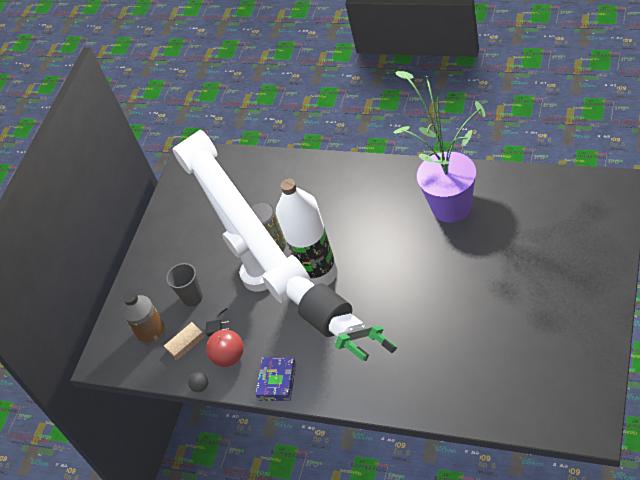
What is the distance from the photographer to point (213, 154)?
208.8 centimetres

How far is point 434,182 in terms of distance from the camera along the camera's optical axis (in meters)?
2.246

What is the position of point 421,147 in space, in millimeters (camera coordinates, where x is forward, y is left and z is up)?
(3582, -357, 325)

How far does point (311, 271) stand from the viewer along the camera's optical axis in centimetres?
222.9

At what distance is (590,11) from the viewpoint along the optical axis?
3826mm

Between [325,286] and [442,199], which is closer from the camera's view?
[325,286]

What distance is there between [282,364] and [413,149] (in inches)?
63.19

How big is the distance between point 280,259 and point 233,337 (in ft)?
1.031

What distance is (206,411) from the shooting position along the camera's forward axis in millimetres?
3106

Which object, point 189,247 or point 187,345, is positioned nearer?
point 187,345

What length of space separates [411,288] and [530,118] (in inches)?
60.29

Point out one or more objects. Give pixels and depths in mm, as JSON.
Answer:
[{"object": "box", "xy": [276, 379], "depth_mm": 2125}, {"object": "bottle", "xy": [306, 233], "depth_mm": 2127}]

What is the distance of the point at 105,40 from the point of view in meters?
4.308

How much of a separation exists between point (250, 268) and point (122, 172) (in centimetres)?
58.8

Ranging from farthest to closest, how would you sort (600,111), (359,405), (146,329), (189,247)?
1. (600,111)
2. (189,247)
3. (146,329)
4. (359,405)

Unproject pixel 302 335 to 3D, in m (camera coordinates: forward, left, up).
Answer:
(2.212, 0.038, -0.207)

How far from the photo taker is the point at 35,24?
4476mm

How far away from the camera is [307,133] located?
147.10 inches
